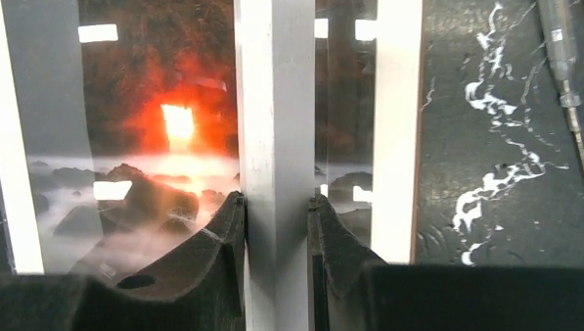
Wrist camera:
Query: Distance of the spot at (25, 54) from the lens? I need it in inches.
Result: 11.7 inches
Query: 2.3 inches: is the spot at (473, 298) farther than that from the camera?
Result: No
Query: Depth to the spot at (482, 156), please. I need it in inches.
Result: 10.1 inches
